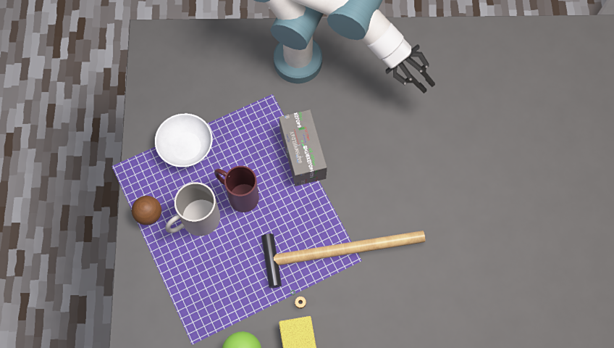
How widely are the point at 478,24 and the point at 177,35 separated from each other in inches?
27.65

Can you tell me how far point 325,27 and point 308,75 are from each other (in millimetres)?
148

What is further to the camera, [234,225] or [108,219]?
[108,219]

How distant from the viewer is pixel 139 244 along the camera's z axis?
172.0 cm

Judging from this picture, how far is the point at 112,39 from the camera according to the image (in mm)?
2861

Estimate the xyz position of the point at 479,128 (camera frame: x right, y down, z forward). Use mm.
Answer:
(385, -101, 1818)

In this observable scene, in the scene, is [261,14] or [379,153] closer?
[379,153]

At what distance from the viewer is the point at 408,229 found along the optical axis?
1737 mm

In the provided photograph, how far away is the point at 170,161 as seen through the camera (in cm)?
175.9

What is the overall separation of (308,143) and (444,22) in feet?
1.541

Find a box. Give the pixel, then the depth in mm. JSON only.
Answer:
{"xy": [303, 148], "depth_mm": 1719}

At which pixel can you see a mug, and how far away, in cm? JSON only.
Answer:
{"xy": [195, 207], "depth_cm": 174.4}

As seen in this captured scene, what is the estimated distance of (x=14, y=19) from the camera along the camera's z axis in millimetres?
2884

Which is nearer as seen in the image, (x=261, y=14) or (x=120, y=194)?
(x=120, y=194)

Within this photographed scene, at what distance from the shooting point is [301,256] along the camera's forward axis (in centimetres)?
168.9

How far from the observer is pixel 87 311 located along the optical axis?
2.540 metres

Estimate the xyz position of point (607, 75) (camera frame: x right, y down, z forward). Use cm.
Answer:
(68.7, -22.4, 186.5)

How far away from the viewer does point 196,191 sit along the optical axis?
1.698 meters

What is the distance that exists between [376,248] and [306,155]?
24.3 centimetres
